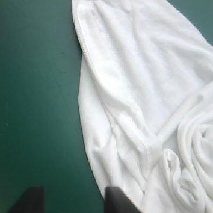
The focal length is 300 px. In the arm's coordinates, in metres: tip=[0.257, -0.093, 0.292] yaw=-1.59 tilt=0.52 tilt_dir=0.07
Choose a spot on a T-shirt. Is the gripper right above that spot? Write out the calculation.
T-shirt: at (153, 90)
Where the gripper would land: (84, 187)
Offset right in the picture: about 0.082 m
Offset up in the picture: about 0.107 m
Picture right, in the arm's axes = (cos(yaw), sin(yaw)) = (cos(-1.59), sin(-1.59)) = (-0.019, -1.000)
Picture up, in the arm's axes = (-sin(yaw), cos(yaw)) = (1.000, -0.019)
Move = offset right * picture right + offset up * picture up = 0.082 * (-0.019, -1.000) + 0.107 * (1.000, -0.019) = (0.105, -0.084) m
Target = tip + move = (0.257, -0.093) + (0.105, -0.084) = (0.362, -0.177) m
Distance to move = sqrt(0.105^2 + (-0.084)^2) = 0.134 m
Lined up (within 0.02 m)? 0.134 >= 0.02, so no
